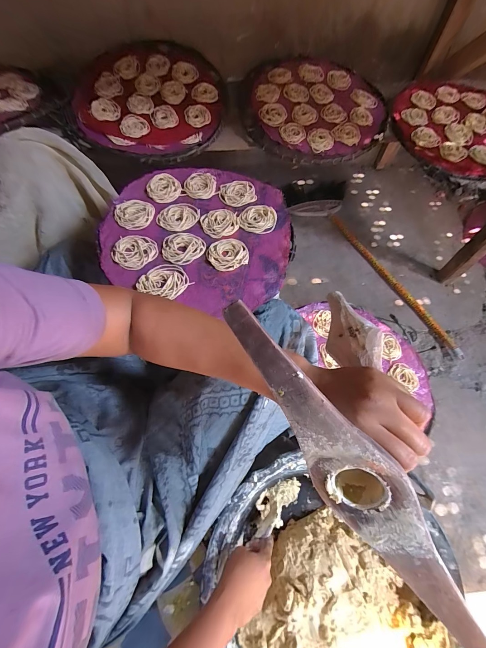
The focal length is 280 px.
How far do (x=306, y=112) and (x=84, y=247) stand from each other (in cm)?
66.7

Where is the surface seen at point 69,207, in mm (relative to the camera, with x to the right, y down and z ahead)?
(-382, -258, 626)

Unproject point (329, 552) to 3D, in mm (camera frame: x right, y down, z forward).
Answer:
(164, 432, 508)

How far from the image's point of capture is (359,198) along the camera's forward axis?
44.90 inches

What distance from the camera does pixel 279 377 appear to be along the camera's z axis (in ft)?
0.632

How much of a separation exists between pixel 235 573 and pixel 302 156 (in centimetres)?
85.3

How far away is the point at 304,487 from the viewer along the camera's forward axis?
0.637 meters

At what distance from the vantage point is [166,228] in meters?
0.504

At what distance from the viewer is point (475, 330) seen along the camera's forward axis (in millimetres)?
860

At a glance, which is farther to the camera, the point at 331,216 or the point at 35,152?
the point at 331,216

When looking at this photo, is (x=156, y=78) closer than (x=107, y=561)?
No

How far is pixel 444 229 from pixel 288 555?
1211 millimetres

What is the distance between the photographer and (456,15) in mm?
839

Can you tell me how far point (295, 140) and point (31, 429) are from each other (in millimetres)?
791

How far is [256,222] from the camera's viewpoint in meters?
0.510

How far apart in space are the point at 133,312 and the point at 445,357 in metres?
0.903

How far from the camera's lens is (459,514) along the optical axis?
0.614 metres

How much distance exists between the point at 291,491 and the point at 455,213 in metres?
1.266

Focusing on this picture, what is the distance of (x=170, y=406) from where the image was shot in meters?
0.423

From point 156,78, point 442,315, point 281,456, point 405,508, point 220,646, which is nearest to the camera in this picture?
point 405,508

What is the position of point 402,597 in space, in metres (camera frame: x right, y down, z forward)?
(0.288, 0.491, 0.476)

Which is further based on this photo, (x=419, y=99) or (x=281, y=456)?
(x=419, y=99)

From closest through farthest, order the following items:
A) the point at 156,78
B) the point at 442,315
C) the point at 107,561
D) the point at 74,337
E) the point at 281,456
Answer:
1. the point at 74,337
2. the point at 107,561
3. the point at 281,456
4. the point at 156,78
5. the point at 442,315
